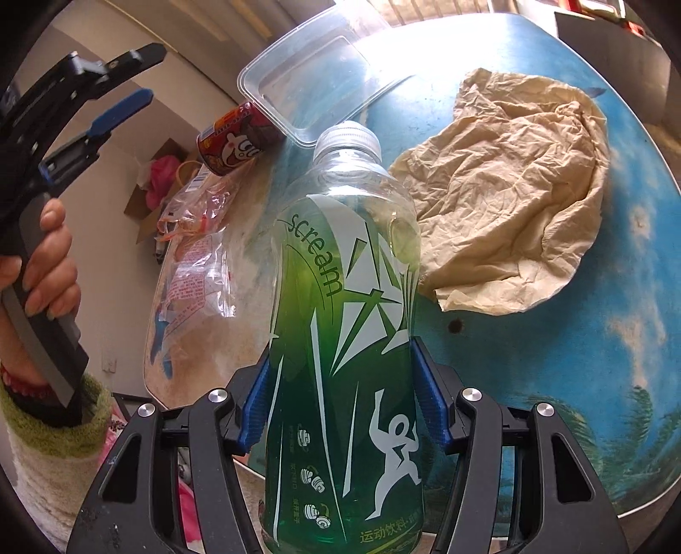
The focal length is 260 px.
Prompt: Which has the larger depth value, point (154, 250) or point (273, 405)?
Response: Point (154, 250)

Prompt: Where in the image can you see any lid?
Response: (315, 72)

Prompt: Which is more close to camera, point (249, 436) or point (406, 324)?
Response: Point (249, 436)

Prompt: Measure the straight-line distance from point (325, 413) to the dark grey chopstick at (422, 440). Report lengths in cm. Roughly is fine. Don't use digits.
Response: Not in frame

